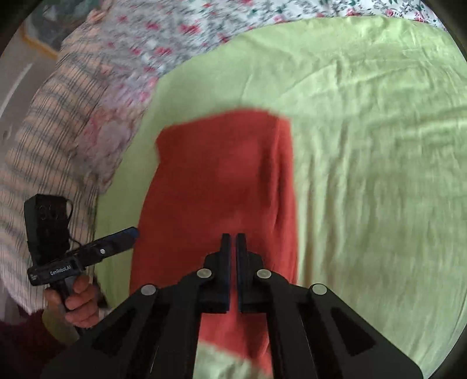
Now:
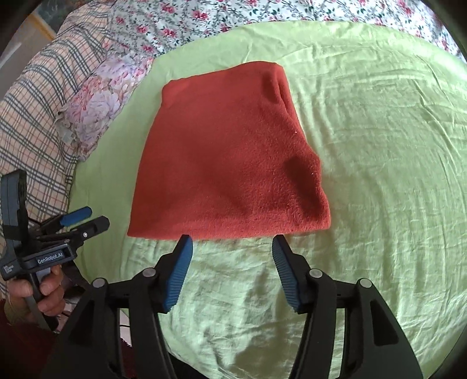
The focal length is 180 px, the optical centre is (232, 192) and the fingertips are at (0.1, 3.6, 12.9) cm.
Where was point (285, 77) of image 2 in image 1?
[288, 142]
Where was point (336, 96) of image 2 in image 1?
[365, 167]
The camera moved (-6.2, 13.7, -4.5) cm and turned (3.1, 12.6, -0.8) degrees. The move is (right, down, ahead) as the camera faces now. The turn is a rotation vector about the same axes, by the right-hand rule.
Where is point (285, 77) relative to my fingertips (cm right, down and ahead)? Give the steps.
Match in image 1: (288, 142)
Lens distortion: too large to triangulate
Estimated depth ~ 22.0 cm
Right of the camera ~ 7.9 cm
Down from the camera ~ -17.1 cm
From the fingertips = (right, down, depth) - fingertips = (7.9, -17.1, 22.0) - (0.1, 3.6, 12.9) = (7.8, -20.7, 9.1) cm
Between the fingers? no
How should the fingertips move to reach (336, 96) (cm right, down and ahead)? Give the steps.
Match in image 1: (365, 167)
Lens distortion: too large to triangulate
Estimated depth ~ 22.0 cm
Right of the camera ~ 16.5 cm
Down from the camera ~ -15.2 cm
From the fingertips = (right, down, depth) - fingertips = (16.5, -15.2, 22.0) - (0.1, 3.6, 12.9) = (16.4, -18.8, 9.1) cm
Between the fingers? no
